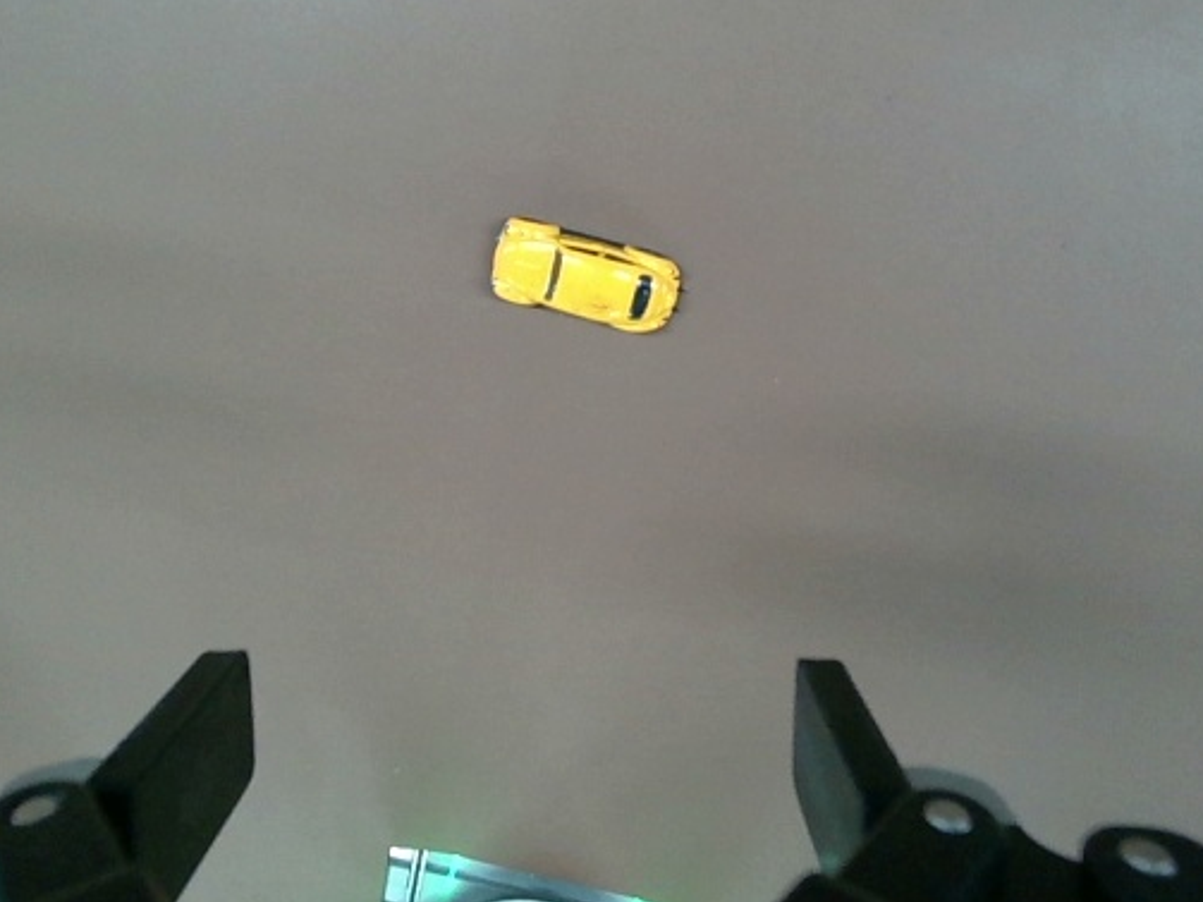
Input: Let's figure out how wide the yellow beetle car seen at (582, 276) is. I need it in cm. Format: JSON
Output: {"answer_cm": 4.5}
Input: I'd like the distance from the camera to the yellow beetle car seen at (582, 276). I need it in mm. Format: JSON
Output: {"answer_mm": 516}
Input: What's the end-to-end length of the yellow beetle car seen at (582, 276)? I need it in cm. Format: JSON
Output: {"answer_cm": 10.5}
